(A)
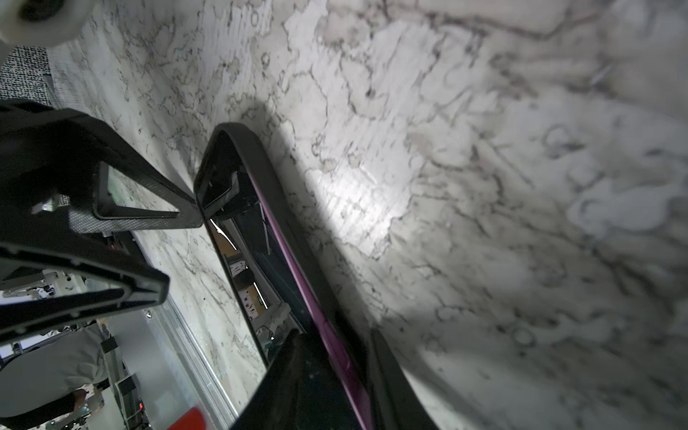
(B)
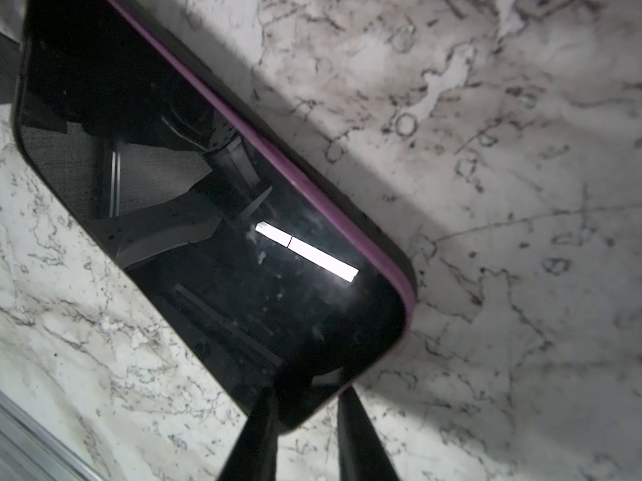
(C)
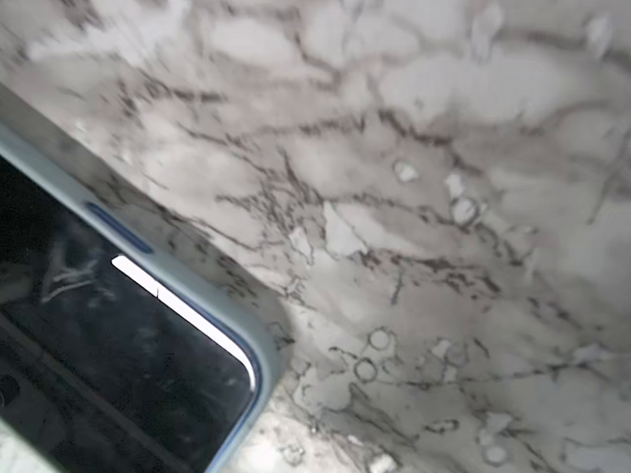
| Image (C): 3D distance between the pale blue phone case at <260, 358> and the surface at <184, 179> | 4.5 centimetres |
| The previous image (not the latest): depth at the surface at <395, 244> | 8.9 centimetres |
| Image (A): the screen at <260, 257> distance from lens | 11.4 centimetres |
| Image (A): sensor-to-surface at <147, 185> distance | 14.6 centimetres |
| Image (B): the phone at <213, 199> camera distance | 9.2 centimetres |
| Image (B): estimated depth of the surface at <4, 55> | 10.8 centimetres |
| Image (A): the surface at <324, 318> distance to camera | 9.2 centimetres |
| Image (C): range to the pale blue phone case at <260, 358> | 10.5 centimetres |
